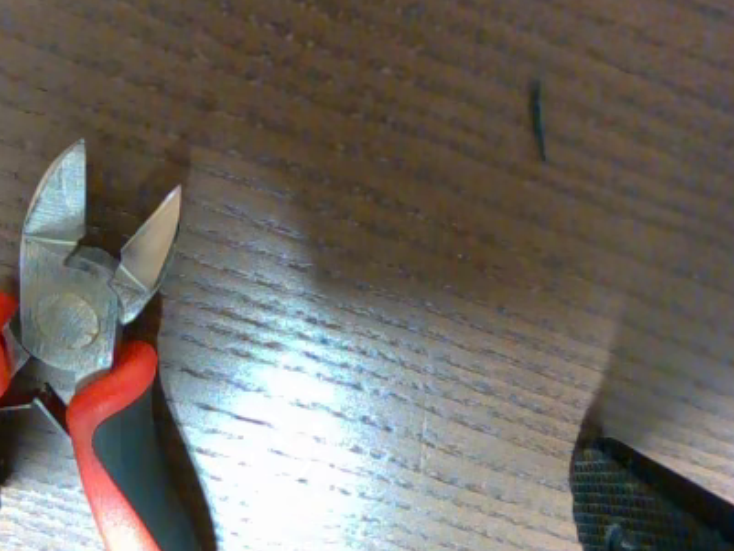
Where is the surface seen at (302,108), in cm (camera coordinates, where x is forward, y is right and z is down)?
(7.1, -0.8, -2.0)

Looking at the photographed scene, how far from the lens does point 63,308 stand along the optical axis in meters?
0.073

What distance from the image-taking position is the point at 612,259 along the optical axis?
3.34 inches

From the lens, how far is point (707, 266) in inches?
3.42

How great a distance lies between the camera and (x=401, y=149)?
7.5 cm

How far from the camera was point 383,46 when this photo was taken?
0.227 feet

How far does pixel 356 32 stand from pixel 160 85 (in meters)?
0.024

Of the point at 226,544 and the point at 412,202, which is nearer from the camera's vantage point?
the point at 412,202

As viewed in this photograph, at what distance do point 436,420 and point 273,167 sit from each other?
0.047 metres

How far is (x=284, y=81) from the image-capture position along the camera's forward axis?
7.0 centimetres

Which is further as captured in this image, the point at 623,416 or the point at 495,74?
the point at 623,416

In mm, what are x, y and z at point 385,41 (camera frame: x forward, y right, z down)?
(69, 2, -27)

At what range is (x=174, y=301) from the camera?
0.264 ft

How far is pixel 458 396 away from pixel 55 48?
0.238 ft

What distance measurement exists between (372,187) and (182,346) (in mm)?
36

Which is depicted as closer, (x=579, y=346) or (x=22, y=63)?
(x=22, y=63)

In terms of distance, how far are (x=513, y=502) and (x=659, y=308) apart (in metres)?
0.040

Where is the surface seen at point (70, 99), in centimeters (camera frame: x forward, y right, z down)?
(6.7, -3.6, -2.1)

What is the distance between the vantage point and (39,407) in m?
0.084

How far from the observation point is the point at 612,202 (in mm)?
81
